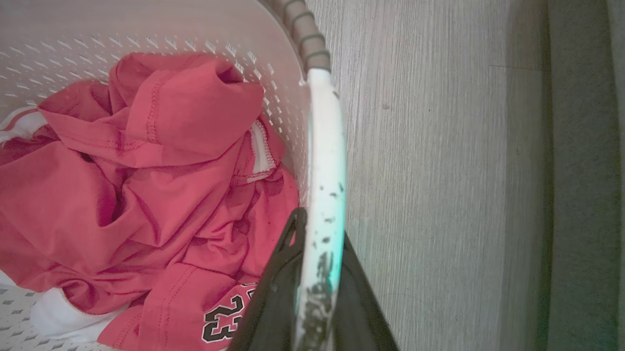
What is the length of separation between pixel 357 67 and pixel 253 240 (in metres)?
0.20

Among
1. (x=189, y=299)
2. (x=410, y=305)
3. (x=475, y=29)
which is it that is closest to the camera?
(x=189, y=299)

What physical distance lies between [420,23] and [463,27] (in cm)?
4.5

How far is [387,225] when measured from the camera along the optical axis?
232 mm

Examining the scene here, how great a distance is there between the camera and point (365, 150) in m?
0.24

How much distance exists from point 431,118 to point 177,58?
0.23 metres

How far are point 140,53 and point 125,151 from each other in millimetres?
72

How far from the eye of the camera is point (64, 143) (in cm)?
18.3

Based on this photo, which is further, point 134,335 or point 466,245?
point 466,245

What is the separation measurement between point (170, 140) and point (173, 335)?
0.438ft

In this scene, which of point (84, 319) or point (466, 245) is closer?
point (84, 319)

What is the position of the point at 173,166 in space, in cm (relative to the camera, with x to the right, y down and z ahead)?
(-10.3, -0.6, 18.0)

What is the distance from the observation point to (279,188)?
0.21 meters

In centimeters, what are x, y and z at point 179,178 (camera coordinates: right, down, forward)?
(-9.7, 0.3, 17.9)

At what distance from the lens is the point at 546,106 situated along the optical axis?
23.7cm

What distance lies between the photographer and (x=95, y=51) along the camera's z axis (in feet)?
0.57

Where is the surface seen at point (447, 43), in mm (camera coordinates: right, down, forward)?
(143, -139, 252)

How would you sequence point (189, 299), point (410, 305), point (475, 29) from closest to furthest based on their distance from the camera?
point (189, 299), point (410, 305), point (475, 29)

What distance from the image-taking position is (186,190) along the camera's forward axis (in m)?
0.18

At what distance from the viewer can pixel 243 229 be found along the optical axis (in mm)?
201

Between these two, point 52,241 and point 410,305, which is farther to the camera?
point 410,305

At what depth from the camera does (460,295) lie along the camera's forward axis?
0.22 meters

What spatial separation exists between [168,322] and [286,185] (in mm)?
127
